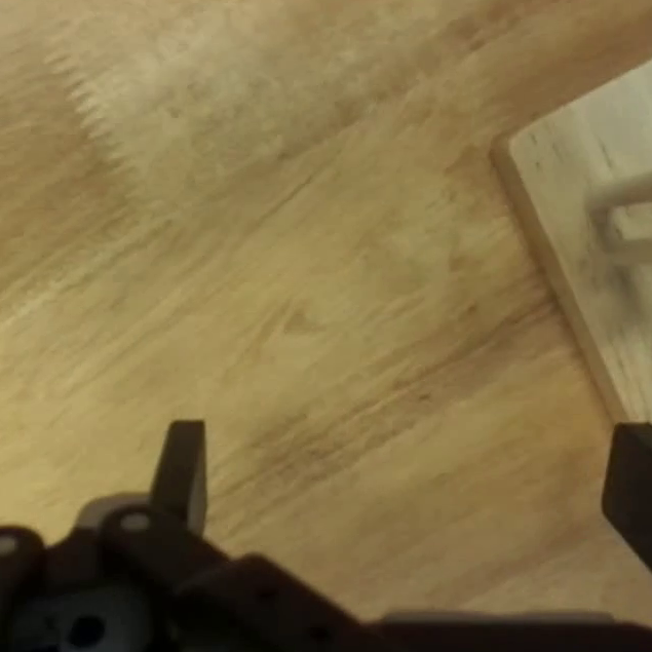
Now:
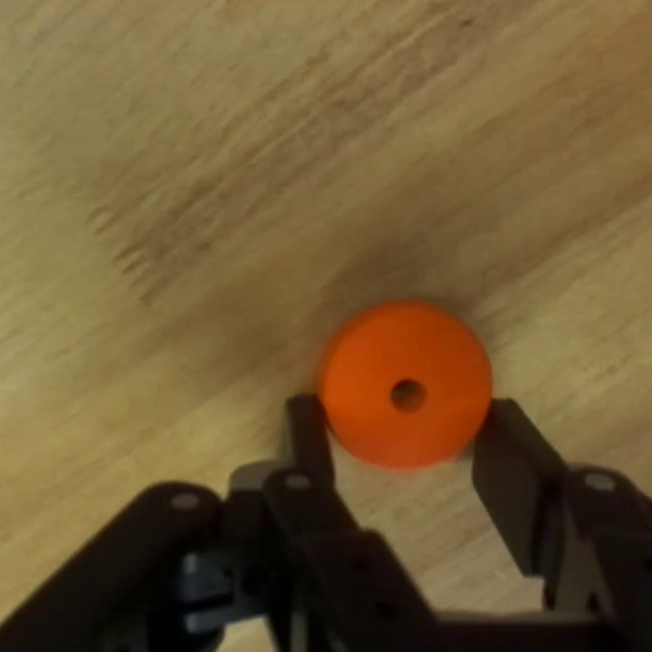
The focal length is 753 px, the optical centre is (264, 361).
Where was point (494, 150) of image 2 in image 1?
[443, 498]
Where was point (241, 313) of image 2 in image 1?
hidden
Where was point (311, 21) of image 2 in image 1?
[294, 389]
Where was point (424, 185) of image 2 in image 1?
[381, 522]
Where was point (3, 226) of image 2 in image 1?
hidden
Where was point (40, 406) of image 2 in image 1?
out of view
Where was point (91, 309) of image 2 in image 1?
hidden
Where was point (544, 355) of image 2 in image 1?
out of view
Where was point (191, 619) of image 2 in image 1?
on the gripper
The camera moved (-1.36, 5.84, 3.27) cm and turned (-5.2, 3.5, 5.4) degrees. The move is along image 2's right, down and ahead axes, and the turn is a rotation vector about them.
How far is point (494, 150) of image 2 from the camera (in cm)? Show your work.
In image 1: (443, 498)
Lens distortion: small
With the camera's turn undone = (443, 498) rotated by (5.2, -3.5, -5.4) degrees = (402, 412)
Shift in y = 412 - 150 = 262 px
Pixels from centre = 412 - 361 = 51 px
Depth = (focal length × move down - pixels from centre × move ahead) / shift = (753 × 5.84 - 51 × 3.27) / 262 = (4397.52 - 166.77) / 262 = 4230.75 / 262 = 16.1 cm
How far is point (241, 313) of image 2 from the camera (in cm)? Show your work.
In image 1: hidden, so can't triangulate
Depth by eye ≈ 16.3 cm
